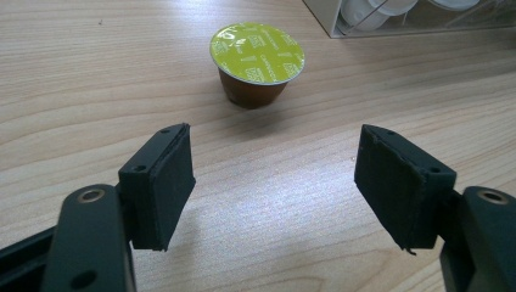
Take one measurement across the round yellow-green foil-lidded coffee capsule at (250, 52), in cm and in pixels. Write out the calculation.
Actual size: about 5.2 cm
Edge pixels: (211, 46), (304, 61)
Apparent size = sqrt((304 - 211)^2 + (61 - 46)^2) = 94 px
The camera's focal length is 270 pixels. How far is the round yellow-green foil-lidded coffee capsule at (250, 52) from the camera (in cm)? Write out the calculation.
Distance from the camera = focal length * actual size / apparent size = 270 * 5.2 / 94 = 14.9 cm
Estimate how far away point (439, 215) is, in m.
0.07
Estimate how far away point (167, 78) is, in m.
0.17
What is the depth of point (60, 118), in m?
0.14
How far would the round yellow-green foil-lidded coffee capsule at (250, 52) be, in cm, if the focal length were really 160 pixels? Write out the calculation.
Distance from the camera = focal length * actual size / apparent size = 160 * 5.2 / 94 = 8.9 cm
